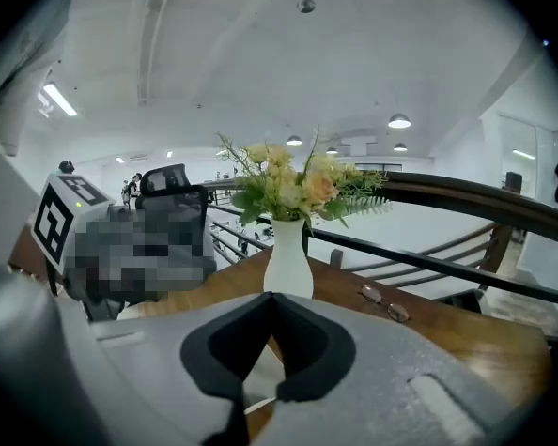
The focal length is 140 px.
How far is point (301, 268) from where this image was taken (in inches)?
9.20

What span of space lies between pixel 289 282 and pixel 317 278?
169 mm

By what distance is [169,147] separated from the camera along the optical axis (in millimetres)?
3176

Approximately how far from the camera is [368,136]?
4124 millimetres

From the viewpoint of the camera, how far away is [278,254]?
23.5cm

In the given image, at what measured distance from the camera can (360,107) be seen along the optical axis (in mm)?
2839

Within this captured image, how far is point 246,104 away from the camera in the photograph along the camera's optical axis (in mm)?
2887

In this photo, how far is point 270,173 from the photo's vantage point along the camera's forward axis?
17.0cm

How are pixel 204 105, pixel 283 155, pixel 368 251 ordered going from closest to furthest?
pixel 283 155
pixel 368 251
pixel 204 105

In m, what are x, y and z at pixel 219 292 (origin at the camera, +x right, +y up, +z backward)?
(-0.151, -0.178, -0.321)

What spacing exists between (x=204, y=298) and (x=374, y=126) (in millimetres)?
5537

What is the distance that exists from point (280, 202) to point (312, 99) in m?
4.072

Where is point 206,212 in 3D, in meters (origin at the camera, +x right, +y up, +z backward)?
(-0.420, 0.061, -0.758)

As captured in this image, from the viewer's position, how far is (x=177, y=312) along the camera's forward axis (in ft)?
0.816

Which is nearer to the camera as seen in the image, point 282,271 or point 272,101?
point 282,271

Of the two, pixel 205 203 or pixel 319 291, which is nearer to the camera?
pixel 319 291

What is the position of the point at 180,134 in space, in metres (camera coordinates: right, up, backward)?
(-2.647, 2.429, -3.001)

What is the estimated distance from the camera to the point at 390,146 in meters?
4.090

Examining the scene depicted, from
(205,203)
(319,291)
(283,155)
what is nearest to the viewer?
(283,155)

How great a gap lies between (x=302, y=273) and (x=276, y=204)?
0.127 m

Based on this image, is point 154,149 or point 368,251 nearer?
point 368,251

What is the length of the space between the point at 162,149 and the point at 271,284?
4.938 metres

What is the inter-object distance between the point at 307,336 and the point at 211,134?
470.1cm
